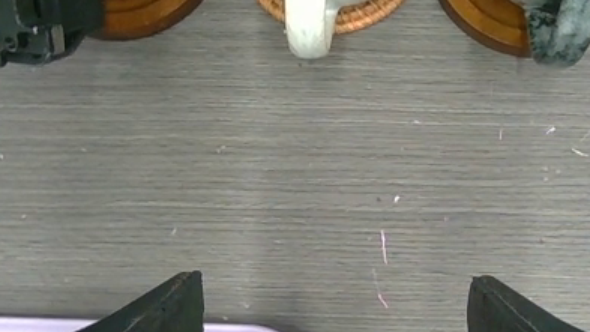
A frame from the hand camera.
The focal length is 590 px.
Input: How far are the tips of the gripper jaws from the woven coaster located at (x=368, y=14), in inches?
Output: 7.9 inches.
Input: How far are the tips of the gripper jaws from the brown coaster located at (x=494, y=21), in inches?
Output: 8.1 inches.
